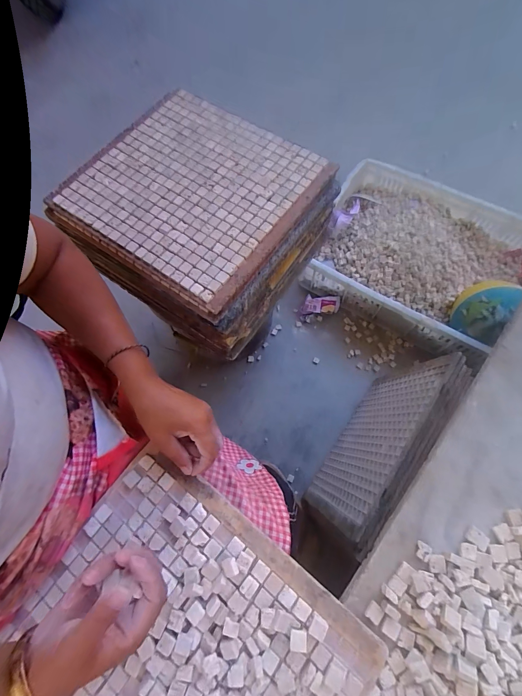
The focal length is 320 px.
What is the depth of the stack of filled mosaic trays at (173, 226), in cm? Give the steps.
Opposite edges: (69, 175), (260, 331)
Physical span ≈ 42.1 cm
Span in the image = sqrt((260 - 69)^2 + (331 - 175)^2) = 247 px
Depth = focal length * physical span / span in the image = 320 * 42.1 / 247 = 54.5 cm
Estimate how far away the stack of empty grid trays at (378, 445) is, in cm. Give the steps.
Opposite edges: (461, 353), (344, 547)
Physical span ≈ 47.0 cm
Span in the image = sqrt((461 - 344)^2 + (547 - 353)^2) = 227 px
Depth = focal length * physical span / span in the image = 320 * 47.0 / 227 = 66.3 cm
